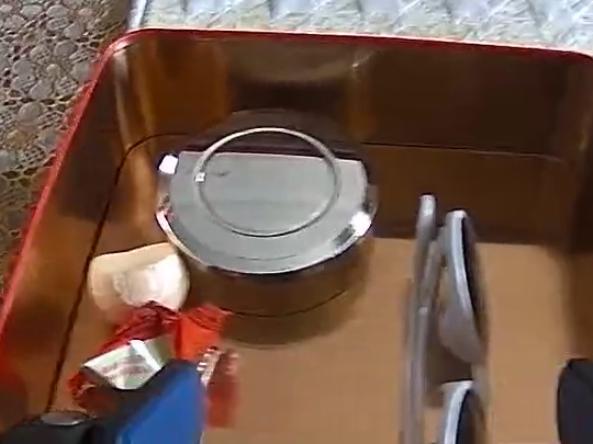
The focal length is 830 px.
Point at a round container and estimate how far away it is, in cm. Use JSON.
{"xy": [270, 217], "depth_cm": 26.9}
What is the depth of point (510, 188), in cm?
31.8
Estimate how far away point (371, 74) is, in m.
0.297
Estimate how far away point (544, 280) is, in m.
0.292
